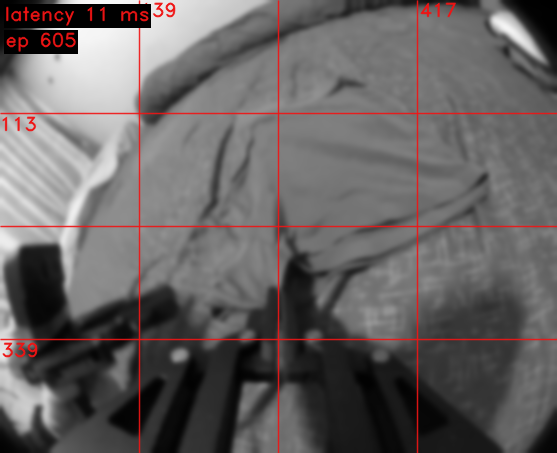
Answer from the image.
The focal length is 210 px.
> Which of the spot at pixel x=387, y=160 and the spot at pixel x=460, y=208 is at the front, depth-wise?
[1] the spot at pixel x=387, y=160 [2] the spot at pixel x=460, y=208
2
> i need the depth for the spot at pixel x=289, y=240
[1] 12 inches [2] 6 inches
2
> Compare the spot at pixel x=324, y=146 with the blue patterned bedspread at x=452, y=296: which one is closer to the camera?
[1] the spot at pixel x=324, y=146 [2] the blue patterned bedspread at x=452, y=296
2
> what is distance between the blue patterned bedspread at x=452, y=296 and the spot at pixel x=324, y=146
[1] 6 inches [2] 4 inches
1
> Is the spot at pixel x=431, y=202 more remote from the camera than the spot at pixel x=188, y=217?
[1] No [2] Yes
1
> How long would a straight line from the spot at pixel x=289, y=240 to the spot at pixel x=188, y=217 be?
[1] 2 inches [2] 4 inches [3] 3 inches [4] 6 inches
4
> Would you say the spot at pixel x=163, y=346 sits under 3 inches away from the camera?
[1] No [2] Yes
1
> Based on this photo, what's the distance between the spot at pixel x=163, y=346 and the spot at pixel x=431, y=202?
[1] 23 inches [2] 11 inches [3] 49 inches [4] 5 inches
2
